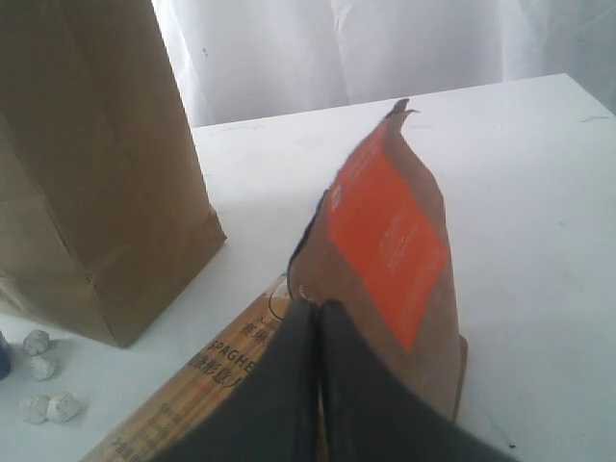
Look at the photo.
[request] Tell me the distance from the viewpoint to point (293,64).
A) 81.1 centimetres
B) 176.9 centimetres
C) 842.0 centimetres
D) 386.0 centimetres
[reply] A
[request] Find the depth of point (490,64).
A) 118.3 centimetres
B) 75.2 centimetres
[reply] B
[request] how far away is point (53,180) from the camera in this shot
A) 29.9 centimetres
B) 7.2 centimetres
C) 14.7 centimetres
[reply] A
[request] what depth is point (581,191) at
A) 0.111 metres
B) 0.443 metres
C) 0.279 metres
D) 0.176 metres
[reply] B
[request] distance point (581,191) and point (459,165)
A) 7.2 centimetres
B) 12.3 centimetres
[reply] B
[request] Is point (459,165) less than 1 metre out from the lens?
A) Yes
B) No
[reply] A
